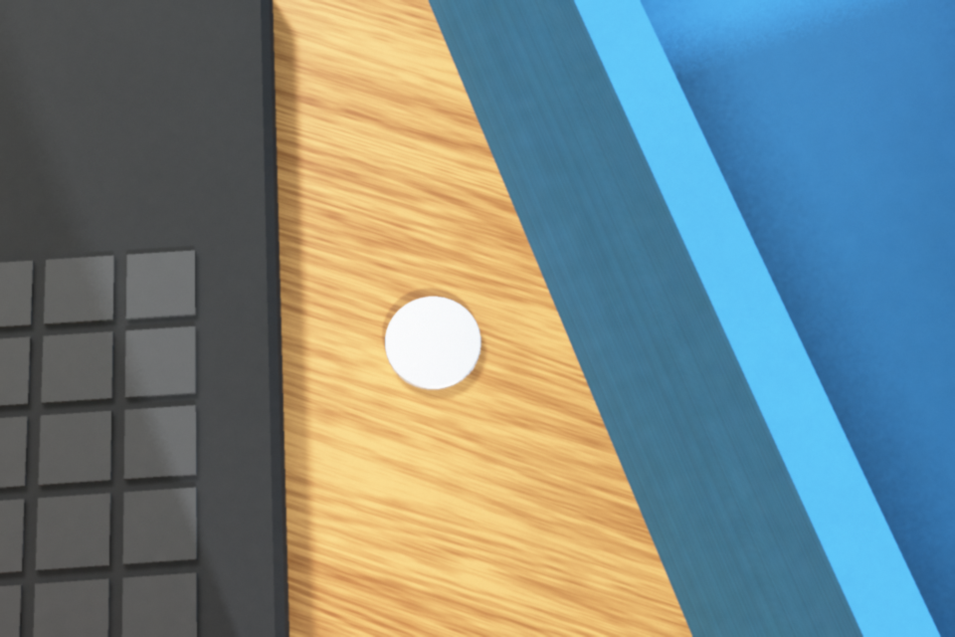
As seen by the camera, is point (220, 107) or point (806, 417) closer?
point (806, 417)

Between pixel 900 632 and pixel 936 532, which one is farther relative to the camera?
pixel 936 532

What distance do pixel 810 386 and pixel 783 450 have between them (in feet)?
0.036

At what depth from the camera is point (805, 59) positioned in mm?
360

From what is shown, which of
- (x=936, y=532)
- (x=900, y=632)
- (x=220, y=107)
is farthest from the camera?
(x=220, y=107)

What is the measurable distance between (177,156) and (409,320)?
0.227 feet

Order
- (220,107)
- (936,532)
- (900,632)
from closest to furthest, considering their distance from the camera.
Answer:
(900,632) → (936,532) → (220,107)

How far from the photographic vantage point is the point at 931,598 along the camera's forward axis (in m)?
0.315

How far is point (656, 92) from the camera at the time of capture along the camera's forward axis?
22.5 centimetres

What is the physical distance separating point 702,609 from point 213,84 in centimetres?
17.2

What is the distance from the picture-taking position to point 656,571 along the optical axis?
319 millimetres

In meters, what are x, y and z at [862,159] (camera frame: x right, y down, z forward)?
(0.097, -0.040, 0.351)

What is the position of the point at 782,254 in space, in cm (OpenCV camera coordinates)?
(7.5, -1.6, 34.2)

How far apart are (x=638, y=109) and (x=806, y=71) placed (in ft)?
0.493

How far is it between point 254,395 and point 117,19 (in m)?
0.106

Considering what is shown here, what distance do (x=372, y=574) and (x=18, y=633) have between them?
7.7cm

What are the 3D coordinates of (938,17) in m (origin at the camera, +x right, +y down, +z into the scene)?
(0.120, -0.078, 0.364)

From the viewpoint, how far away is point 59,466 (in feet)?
1.027

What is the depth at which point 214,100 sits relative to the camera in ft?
1.131

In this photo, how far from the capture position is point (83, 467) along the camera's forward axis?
313mm

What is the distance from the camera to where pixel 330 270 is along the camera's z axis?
1.126ft

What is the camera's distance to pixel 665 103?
0.736 ft

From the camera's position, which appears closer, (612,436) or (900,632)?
(900,632)
